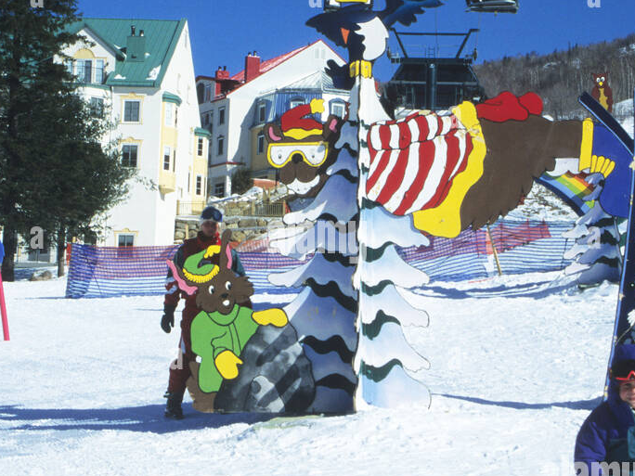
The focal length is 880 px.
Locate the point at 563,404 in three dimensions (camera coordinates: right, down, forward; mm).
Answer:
(2405, 1622, 8566)

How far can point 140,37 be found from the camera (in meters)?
54.8

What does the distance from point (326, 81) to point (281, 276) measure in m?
60.4

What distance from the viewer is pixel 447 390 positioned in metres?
9.52

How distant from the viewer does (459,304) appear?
1724 cm

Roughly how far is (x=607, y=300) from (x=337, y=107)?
834 centimetres

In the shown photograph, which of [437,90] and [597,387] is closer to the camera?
[597,387]

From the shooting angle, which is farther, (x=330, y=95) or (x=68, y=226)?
(x=330, y=95)

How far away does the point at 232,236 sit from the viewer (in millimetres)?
8260

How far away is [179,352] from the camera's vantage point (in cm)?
817

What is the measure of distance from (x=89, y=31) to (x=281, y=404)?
45.9 meters

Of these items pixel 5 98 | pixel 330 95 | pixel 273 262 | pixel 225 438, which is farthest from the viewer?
pixel 330 95

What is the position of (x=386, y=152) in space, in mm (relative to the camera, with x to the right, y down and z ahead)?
(631, -777, 8127)

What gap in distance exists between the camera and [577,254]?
1768cm

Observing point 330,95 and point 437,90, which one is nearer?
point 437,90

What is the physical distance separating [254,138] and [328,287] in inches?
2403

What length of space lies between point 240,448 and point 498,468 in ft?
6.87

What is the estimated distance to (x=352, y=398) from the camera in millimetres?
7896

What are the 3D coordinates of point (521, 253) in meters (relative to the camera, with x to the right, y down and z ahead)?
(5.72, 0.45, 24.84)

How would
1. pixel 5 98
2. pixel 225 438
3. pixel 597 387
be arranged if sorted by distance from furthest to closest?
1. pixel 5 98
2. pixel 597 387
3. pixel 225 438

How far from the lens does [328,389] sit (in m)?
7.90

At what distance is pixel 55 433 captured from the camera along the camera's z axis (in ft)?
25.7

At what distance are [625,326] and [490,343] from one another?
16.5 ft
